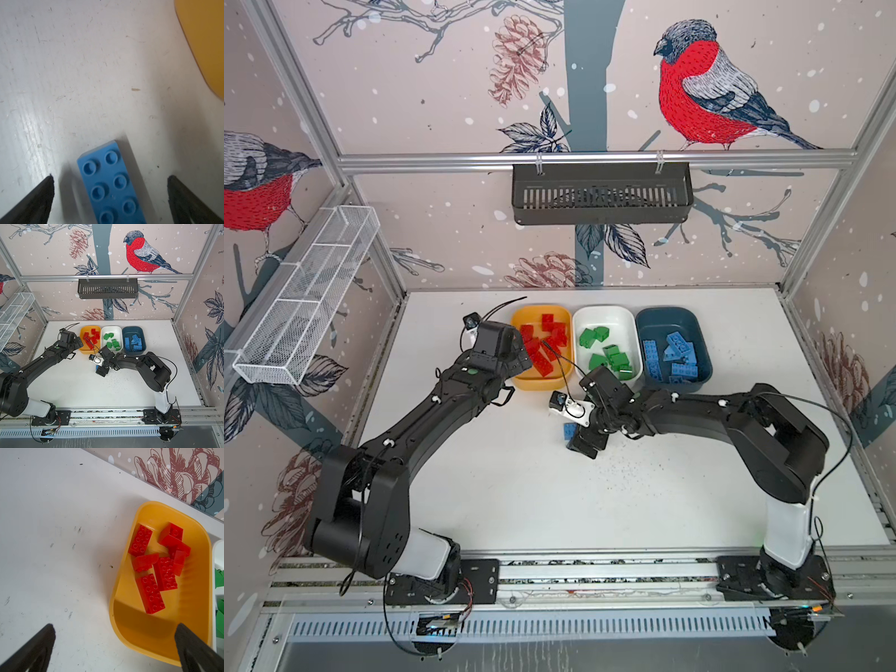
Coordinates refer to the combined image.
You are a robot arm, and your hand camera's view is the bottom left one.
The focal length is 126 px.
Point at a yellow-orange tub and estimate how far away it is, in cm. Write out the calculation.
Position in the image: (149, 634)
Opposite edges: (151, 657), (191, 518)
Span in the image = √((191 - 151)² + (657 - 518)²) = 145 px
True span ≈ 24.6 cm
Depth = focal length × true span / span in the image = 126 × 24.6 / 145 = 21.4 cm
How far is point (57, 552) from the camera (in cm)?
23.9
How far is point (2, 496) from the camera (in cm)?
24.9
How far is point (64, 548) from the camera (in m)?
0.245
